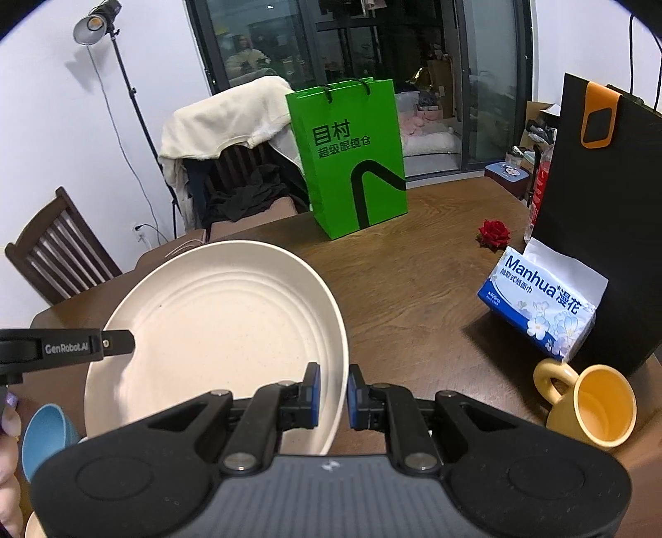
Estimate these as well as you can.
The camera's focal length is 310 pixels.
What's the depth to the lamp stand at [132, 95]? No need to be exact. About 41 in.
Estimate the camera's range to the surface at [513, 401]. No need to be exact. The surface at [513, 401] sits about 12 in away.
From the lamp stand at [132, 95], how far is the surface at [193, 173]? No need to be exact. Around 26 in, point to point.
What is the depth value of the surface at [193, 173]? No need to be exact. Depth: 44 in.
Where along the depth axis is the surface at [578, 242], counting from the camera? No need to be exact. The camera is 11 in from the surface at [578, 242].
How much more remote from the camera is the surface at [123, 219] than the surface at [295, 407]? No need to be exact. Looks like 47 in.
Is the camera closer to the surface at [476, 299] than to the surface at [515, 351]? Write 1 for yes and 0 for no. 0
